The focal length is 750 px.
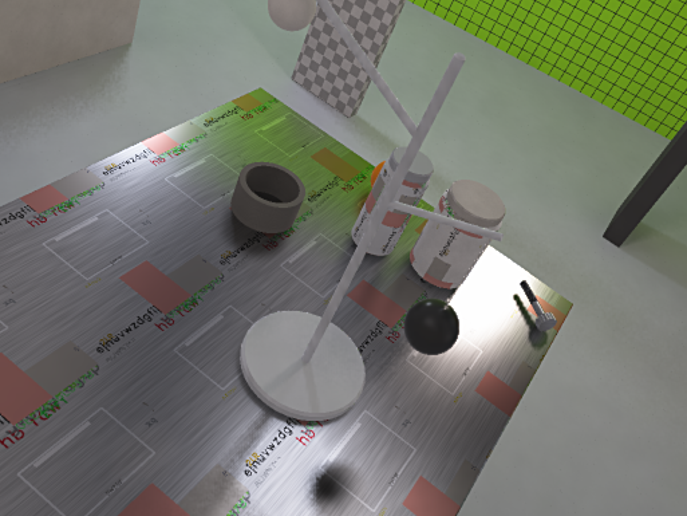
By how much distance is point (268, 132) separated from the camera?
1176mm

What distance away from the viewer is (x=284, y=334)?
87.8 centimetres

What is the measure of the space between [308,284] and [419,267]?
17.1cm

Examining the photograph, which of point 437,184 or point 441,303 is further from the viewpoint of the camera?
point 437,184

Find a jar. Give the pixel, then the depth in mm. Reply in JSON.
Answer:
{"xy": [405, 195], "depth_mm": 972}

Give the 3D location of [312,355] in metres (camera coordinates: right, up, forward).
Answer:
(-0.035, -0.111, 0.855)

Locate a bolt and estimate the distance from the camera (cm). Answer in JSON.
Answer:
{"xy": [543, 318], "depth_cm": 104.9}

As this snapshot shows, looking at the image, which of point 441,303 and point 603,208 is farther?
point 603,208

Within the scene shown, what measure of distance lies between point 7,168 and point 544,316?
1.331 metres

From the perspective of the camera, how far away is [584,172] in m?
2.770

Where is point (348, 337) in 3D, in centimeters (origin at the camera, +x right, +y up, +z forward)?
(0.7, -9.6, 91.1)

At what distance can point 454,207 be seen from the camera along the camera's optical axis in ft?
3.199

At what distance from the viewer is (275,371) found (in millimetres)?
835

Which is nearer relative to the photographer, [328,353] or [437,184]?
[328,353]

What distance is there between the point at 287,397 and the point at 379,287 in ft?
0.819

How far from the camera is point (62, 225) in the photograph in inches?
35.25

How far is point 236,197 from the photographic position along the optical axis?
1.002 meters

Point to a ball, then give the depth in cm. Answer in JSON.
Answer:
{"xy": [291, 6], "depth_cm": 63.0}

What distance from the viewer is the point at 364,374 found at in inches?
34.63

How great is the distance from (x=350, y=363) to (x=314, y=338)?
72 mm
